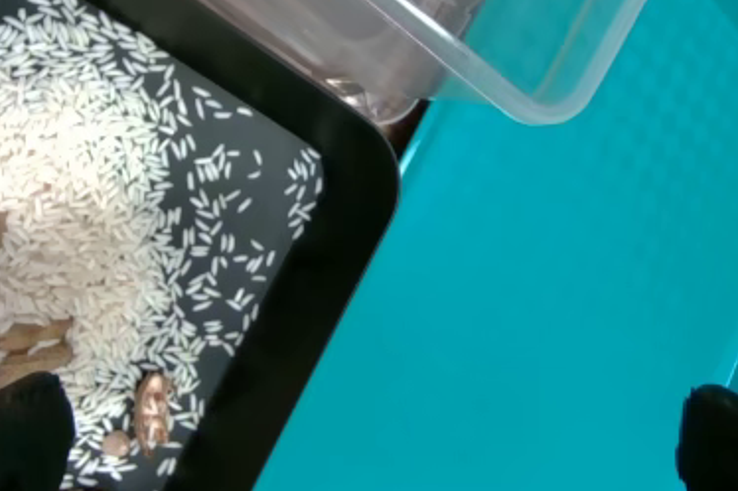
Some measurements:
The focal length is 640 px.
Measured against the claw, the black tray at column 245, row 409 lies left.
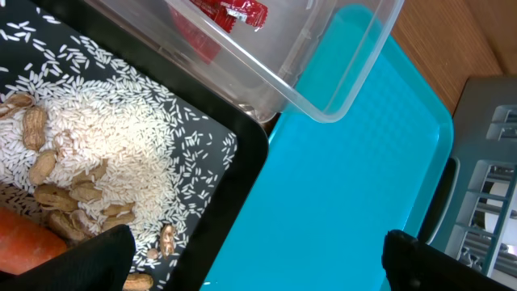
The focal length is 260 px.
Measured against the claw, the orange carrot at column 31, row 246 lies left.
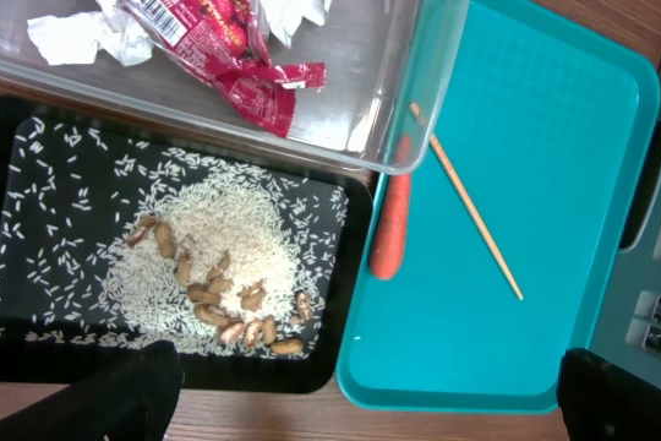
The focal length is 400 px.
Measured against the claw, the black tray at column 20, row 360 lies left.
